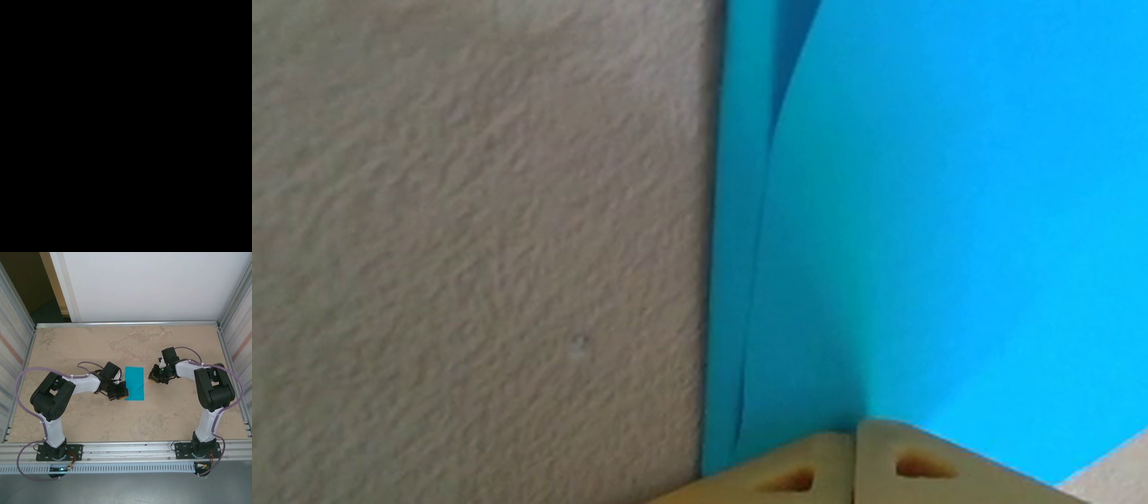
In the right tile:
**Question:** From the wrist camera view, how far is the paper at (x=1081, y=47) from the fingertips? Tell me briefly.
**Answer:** The paper at (x=1081, y=47) sits 4.9 cm from the gripper's fingertips.

